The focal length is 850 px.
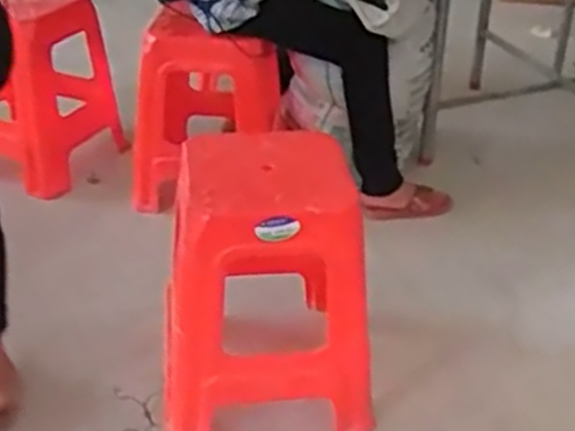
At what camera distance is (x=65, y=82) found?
2.150 m

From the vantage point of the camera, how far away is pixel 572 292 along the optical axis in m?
1.999

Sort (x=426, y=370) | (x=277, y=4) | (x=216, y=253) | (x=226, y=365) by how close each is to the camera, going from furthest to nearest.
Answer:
1. (x=277, y=4)
2. (x=426, y=370)
3. (x=226, y=365)
4. (x=216, y=253)

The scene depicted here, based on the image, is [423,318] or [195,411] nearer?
[195,411]

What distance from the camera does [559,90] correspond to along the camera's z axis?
2.497 metres

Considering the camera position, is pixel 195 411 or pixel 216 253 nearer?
pixel 216 253

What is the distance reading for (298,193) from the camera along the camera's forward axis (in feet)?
4.594

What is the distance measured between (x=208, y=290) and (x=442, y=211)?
1.031 metres

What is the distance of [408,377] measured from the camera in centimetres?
169.6

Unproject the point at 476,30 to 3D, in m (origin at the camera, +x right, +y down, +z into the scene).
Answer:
(0.623, -0.610, 2.838)

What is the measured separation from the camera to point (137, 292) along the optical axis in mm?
1918

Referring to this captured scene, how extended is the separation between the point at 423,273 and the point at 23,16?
109.7 cm

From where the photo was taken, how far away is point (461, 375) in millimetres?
1754

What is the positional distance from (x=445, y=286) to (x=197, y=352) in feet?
2.483

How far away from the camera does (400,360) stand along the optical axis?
1.725 metres

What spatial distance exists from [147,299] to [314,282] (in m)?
0.394

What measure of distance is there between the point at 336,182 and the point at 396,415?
47.5cm

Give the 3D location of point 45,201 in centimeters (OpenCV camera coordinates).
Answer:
(-57.4, -3.2, 201.3)

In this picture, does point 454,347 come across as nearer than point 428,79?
Yes

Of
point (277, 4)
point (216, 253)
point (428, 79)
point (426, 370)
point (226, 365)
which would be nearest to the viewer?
point (216, 253)

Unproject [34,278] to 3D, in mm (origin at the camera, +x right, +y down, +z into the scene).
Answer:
(-552, 137, 1853)

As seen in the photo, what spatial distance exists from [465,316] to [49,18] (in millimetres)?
1169

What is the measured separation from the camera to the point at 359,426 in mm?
1523
